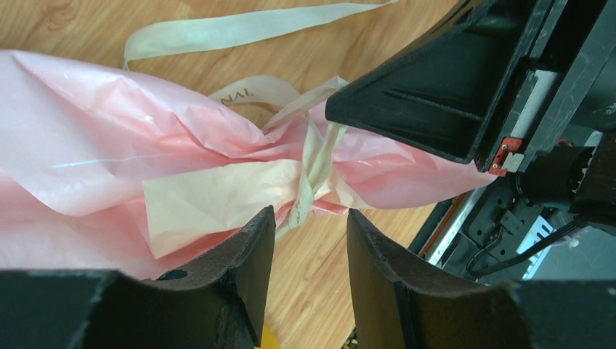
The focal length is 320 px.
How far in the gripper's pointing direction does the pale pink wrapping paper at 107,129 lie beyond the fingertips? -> About 6.3 centimetres, forward only.
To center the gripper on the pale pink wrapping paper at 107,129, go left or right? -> Left.
